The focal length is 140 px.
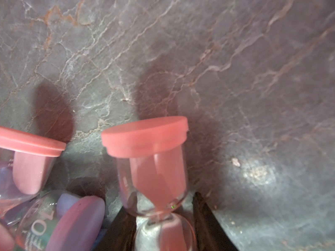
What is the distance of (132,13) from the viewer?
87 millimetres

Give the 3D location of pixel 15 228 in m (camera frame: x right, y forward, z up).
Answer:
(-0.098, 0.088, -0.062)

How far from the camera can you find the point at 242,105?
0.083 meters

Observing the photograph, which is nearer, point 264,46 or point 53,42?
point 264,46

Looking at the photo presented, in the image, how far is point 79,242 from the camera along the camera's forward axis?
92mm

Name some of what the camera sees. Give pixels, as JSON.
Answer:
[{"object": "pink hourglass", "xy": [148, 162]}]

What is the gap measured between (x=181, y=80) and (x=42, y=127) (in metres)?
0.125

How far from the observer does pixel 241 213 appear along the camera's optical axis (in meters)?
0.094

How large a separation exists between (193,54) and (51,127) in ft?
0.412

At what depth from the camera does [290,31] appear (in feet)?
0.238

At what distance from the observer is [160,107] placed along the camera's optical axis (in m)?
0.094

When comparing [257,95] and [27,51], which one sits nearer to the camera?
[257,95]

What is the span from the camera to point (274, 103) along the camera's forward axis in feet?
0.261

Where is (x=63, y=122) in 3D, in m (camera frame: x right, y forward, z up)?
(-0.085, 0.113, 0.003)

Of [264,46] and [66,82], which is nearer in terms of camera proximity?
[264,46]

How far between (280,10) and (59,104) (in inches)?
6.08

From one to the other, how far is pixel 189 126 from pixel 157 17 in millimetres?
65

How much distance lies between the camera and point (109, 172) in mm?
111
